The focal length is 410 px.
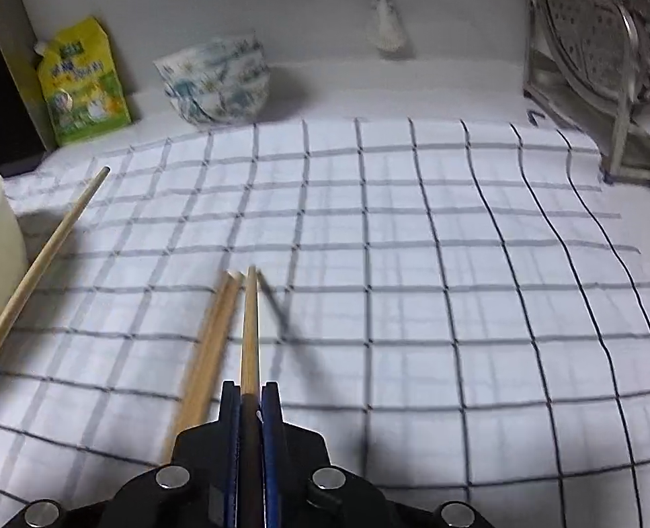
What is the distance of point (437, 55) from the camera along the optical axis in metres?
0.472

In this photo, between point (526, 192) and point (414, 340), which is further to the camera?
point (526, 192)

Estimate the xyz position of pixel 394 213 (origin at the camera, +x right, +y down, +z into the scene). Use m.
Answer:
(0.052, -0.037, 0.300)

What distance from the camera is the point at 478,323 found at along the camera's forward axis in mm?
220

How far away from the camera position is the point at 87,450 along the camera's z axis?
172mm

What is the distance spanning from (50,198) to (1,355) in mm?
219

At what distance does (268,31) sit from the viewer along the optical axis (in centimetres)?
46.1

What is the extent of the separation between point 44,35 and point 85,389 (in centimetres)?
54.5

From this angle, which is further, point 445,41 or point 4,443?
point 445,41

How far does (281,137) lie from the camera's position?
365mm

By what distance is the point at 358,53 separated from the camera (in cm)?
47.8

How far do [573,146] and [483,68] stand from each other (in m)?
0.225

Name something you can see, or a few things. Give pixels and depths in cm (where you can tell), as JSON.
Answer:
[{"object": "chopstick", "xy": [249, 328]}, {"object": "cloth", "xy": [447, 281], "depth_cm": 24.5}]

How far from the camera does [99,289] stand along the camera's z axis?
262 millimetres

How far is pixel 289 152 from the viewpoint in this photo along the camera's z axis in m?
0.362

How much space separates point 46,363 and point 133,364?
0.067 m

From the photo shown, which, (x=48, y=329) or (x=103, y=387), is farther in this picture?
(x=48, y=329)

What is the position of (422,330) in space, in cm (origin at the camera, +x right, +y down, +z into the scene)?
(5.4, 3.5, 22.0)
